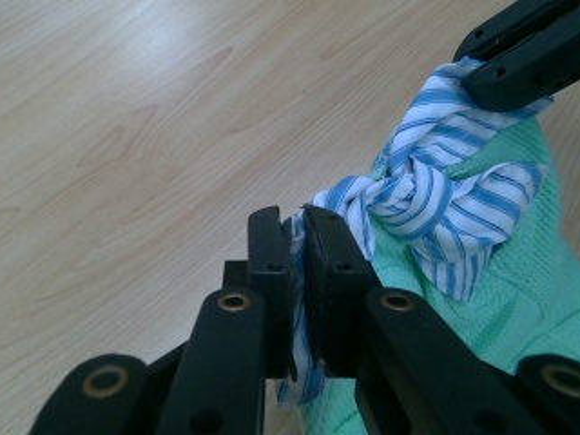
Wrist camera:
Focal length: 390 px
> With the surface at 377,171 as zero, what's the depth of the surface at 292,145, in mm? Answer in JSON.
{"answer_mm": 125}
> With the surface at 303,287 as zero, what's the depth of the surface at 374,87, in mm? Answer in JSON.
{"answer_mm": 173}
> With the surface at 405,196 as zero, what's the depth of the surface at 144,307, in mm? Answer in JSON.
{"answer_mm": 80}
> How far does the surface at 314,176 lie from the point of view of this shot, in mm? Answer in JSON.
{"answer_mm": 228}
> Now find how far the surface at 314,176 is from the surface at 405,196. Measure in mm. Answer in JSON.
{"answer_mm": 127}
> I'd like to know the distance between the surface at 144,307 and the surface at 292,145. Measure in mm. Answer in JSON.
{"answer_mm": 124}
